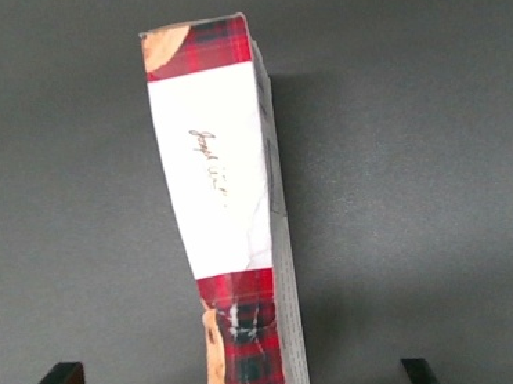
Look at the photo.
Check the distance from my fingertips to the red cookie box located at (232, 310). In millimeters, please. 23 mm.
